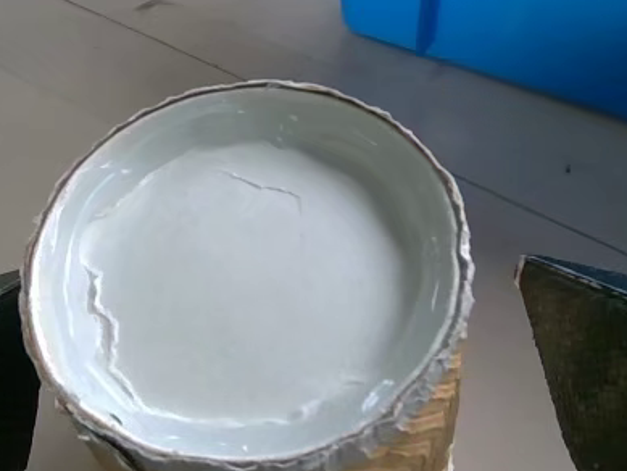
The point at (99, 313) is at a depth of 76 mm.
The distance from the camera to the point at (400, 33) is 205 mm.
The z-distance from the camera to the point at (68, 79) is 214 mm.
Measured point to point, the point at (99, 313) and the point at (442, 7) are 149 mm apart.
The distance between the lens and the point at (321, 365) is 69 mm.
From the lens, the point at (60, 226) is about 72 mm away.
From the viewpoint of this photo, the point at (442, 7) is 187 mm away.
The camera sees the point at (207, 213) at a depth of 79 mm.
